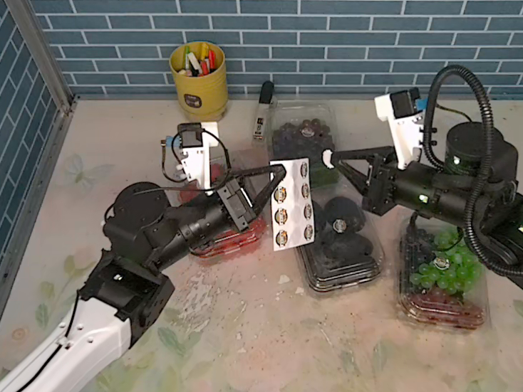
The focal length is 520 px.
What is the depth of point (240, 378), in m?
0.84
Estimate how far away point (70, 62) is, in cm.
118.8
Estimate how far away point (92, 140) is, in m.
1.15
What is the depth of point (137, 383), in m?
0.83
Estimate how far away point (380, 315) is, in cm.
90.5
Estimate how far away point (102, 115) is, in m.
1.21
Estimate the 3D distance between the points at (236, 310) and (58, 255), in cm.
35.3
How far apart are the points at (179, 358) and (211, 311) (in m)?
0.09
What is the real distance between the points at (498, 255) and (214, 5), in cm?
77.4
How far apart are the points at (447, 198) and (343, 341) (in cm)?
40.5
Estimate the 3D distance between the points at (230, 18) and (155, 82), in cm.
27.5
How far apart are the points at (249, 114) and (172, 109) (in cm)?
18.0
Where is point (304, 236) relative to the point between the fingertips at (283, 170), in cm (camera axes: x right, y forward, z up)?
2.8, 3.2, -9.3
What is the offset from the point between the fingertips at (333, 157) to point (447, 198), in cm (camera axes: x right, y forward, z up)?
12.0, -10.7, -4.3
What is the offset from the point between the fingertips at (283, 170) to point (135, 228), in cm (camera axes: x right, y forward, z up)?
-14.9, -15.1, -5.2
